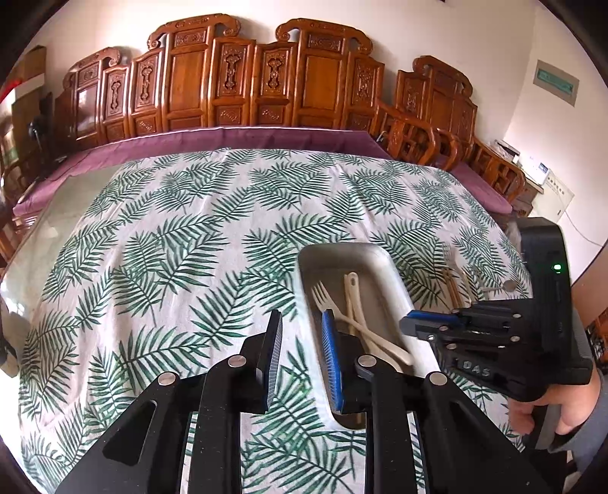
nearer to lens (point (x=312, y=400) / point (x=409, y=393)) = point (x=409, y=393)
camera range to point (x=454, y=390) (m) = 0.06
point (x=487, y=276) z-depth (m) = 0.37
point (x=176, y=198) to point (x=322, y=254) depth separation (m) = 0.10
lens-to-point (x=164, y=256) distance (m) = 0.30
